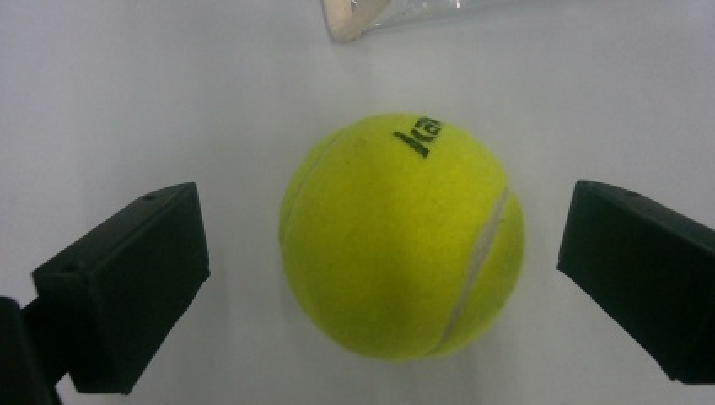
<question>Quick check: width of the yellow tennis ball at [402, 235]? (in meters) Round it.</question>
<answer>0.06 m</answer>
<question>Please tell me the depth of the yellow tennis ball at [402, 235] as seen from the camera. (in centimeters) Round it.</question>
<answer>7 cm</answer>
